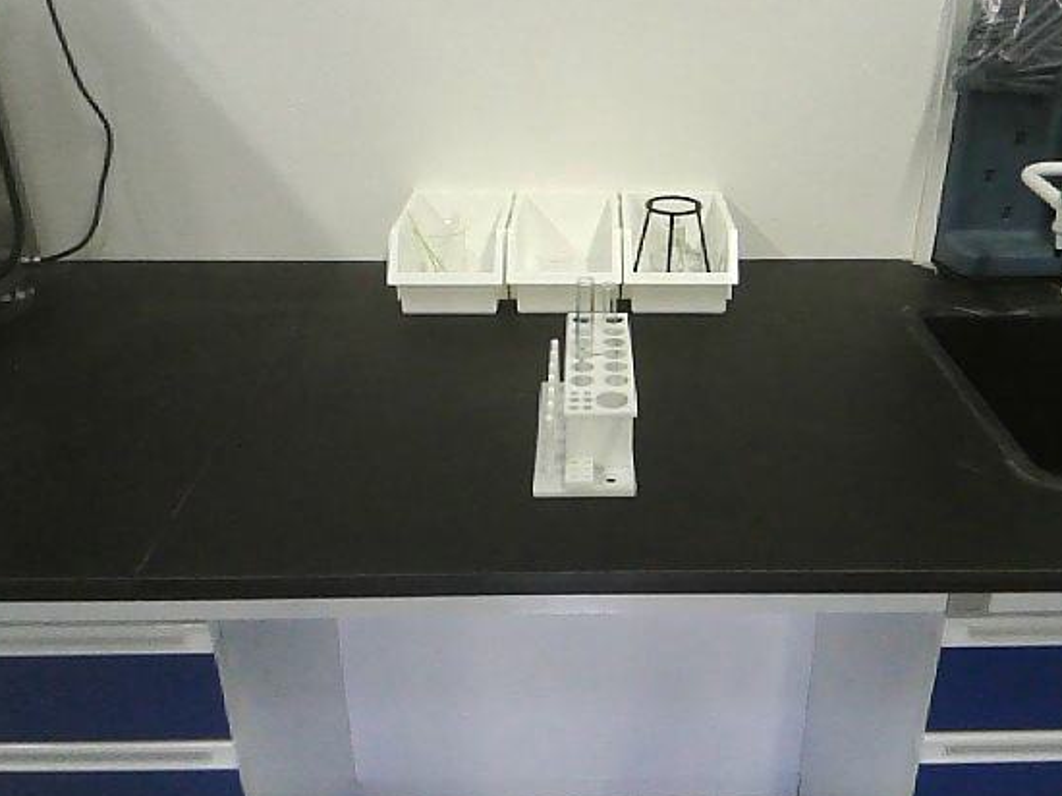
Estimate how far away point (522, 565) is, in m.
0.833
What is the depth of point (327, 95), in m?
1.406
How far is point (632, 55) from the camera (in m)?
1.368
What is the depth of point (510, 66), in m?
1.381
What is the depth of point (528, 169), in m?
1.445
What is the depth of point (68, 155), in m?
1.438
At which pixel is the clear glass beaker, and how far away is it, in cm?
(441, 219), 145.1 cm
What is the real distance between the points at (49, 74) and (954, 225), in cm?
136.2
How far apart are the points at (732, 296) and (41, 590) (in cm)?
86.9
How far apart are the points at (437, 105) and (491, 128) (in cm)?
8.5
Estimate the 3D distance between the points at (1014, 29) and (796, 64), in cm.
29.1
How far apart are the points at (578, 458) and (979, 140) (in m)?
0.854
